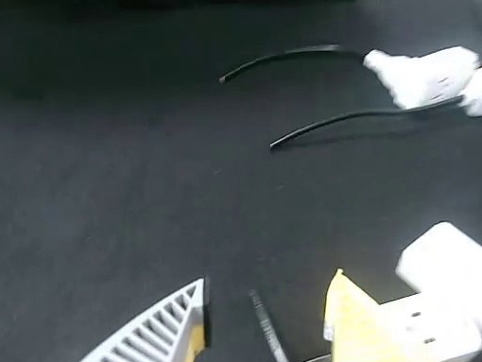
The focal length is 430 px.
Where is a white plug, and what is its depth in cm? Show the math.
Location: (432, 78)
Edges: (420, 57), (422, 105)
Apparent size = sqrt((422 - 420)**2 + (105 - 57)**2) = 48 px
True size ~ 3.0 cm
Depth = focal length * true size / apparent size = 430 * 3.0 / 48 = 26.9 cm
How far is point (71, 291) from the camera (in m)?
0.224
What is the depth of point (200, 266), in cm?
22.9
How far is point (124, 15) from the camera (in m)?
0.388
